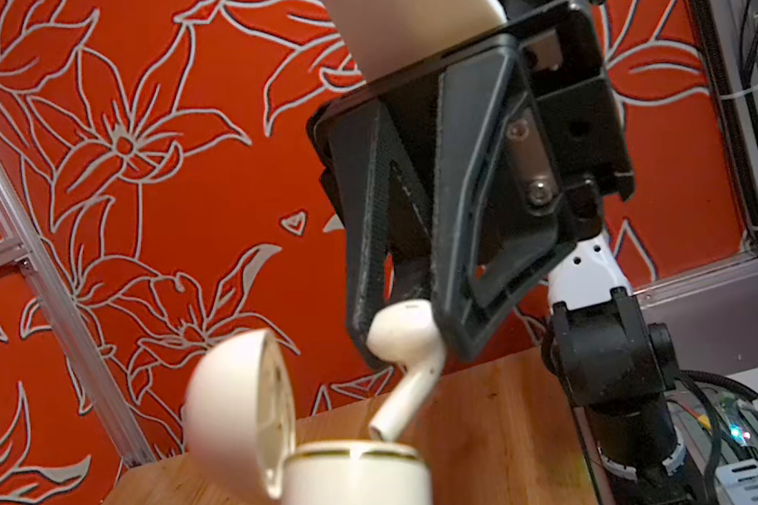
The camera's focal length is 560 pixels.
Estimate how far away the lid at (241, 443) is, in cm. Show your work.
Real size ≈ 2.4 cm
Opposite edges: (230, 338), (248, 501)
Size in pixels = √((248 - 230)² + (501 - 338)²) = 164 px
Depth = focal length × real size / size in pixels = 560 × 2.4 / 164 = 8.2 cm
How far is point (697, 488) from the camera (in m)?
0.436
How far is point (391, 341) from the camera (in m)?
0.126
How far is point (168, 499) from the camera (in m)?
0.787
